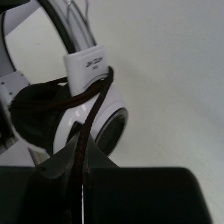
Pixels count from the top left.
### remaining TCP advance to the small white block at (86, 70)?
0.044 m

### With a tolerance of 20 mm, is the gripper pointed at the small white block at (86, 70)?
no

